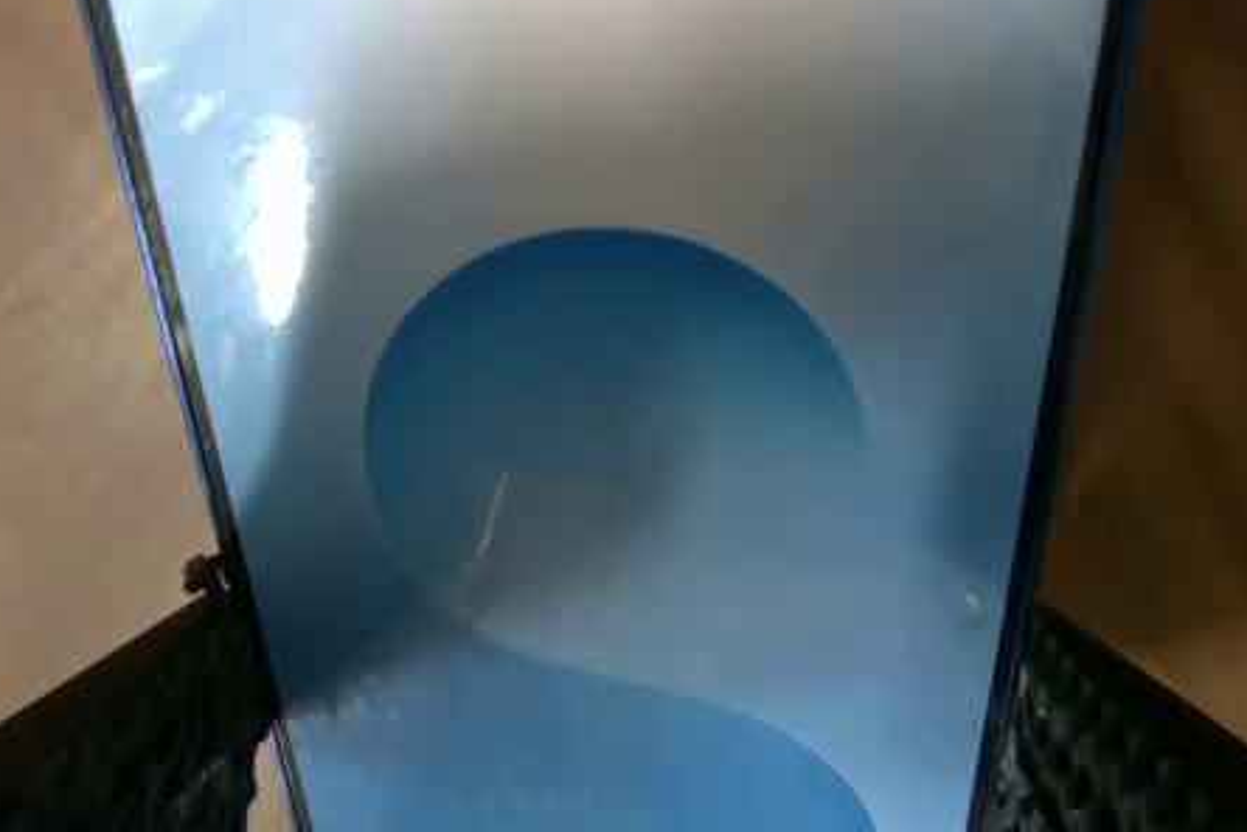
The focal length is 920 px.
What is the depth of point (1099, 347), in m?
0.081
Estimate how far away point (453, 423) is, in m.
0.079
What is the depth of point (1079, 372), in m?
0.082
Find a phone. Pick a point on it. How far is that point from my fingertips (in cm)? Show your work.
Where the fingertips would meet: pixel (626, 651), depth ≈ 9.5 cm
Phone: pixel (613, 116), depth ≈ 6.8 cm
Forward = object depth − fingertip depth = 6.8 − 9.5 = -2.7 cm
Right of the fingertips ≈ -0.1 cm
Down from the fingertips ≈ -4.9 cm
Straight-line distance = √(forward² + right² + down²) = √((-2.7)² + (-0.1)² + (-4.9)²) = 5.6 cm
